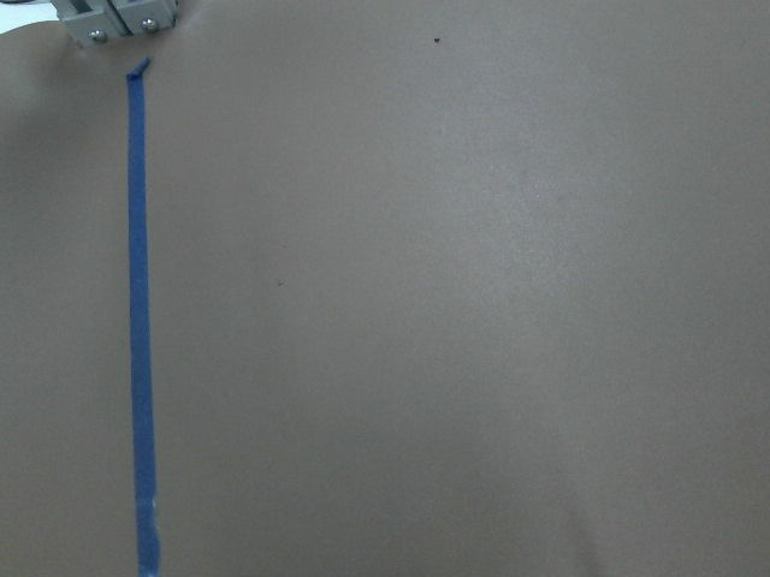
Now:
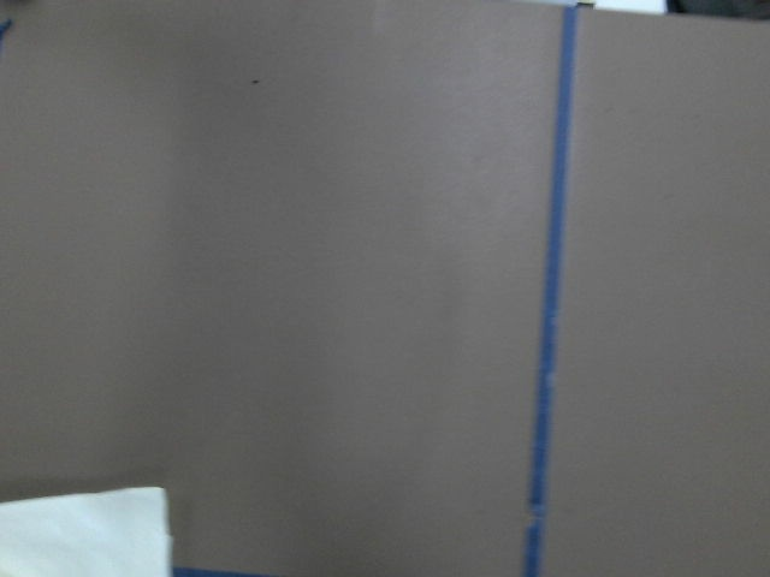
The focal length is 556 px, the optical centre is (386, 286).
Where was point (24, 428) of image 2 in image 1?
[369, 521]
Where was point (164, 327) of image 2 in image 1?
[495, 328]
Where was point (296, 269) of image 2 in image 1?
[623, 209]
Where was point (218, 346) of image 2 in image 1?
[575, 329]
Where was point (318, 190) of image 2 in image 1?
[600, 118]
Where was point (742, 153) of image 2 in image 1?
out of view
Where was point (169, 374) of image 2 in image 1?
[529, 384]
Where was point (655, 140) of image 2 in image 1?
out of view
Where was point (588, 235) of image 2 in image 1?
out of view
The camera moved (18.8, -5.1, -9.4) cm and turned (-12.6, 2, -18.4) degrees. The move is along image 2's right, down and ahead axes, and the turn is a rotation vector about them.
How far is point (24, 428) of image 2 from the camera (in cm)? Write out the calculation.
Same point in image 1: (369, 521)
Lens distortion: small
With the camera's turn undone = (369, 521) rotated by (12.6, -2, 18.4) degrees = (301, 371)
Disparity in x = 301 − 24 = 277 px
Pixels from centre = 301 − 386 = -85 px
Depth = (focal length × move right − pixels from centre × move ahead) ÷ disparity = (556 × 18.8 − (-85) × (-9.4)) ÷ 277 = (10452.8 − 799) ÷ 277 = 9653.8 ÷ 277 = 34.9 cm
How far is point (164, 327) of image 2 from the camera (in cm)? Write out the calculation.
Same point in image 1: (495, 328)
Lens distortion: small
With the camera's turn undone = (495, 328) rotated by (12.6, -2, 18.4) degrees = (476, 237)
Disparity in x = 476 − 164 = 312 px
Pixels from centre = 476 − 386 = 90 px
Depth = (focal length × move right − pixels from centre × move ahead) ÷ disparity = (556 × 18.8 − 90 × (-9.4)) ÷ 312 = (10452.8 − (-846)) ÷ 312 = 11298.8 ÷ 312 = 36.2 cm
